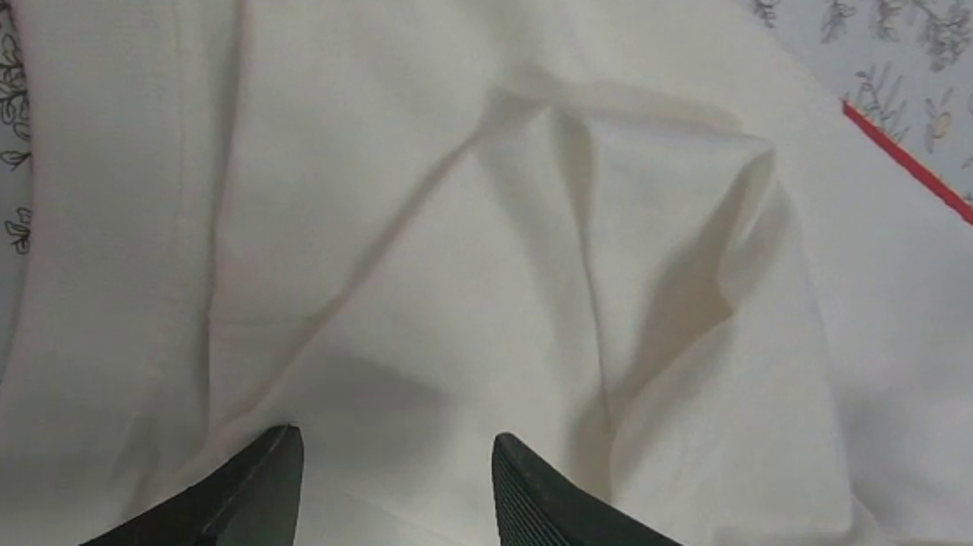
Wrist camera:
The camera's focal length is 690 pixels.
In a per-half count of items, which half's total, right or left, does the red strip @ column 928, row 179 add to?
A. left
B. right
B.
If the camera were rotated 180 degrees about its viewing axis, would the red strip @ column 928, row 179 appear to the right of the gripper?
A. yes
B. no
B.
